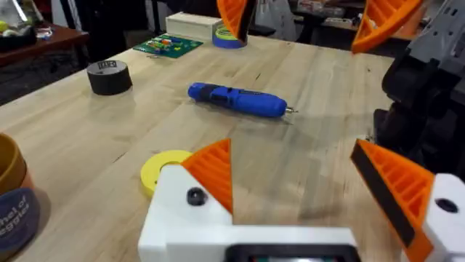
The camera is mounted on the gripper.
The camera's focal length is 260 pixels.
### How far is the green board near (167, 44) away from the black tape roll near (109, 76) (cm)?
34.7 centimeters

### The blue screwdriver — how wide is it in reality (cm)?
4.5 centimeters

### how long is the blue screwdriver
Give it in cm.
22.5 centimeters

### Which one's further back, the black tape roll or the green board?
the green board

